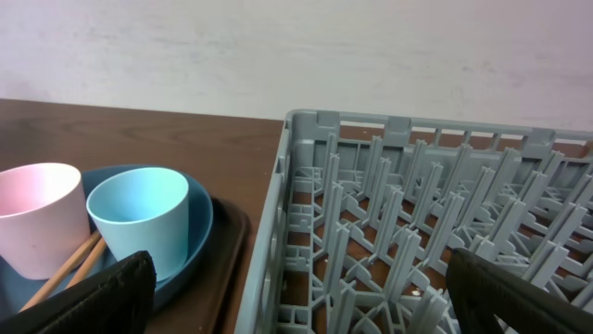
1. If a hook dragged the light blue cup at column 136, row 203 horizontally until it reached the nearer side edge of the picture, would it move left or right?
Left.
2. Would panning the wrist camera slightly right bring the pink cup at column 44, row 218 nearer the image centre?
No.
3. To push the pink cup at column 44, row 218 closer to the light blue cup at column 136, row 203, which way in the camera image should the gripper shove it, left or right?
Right.
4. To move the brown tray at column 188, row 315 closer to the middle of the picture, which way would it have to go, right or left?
Right.
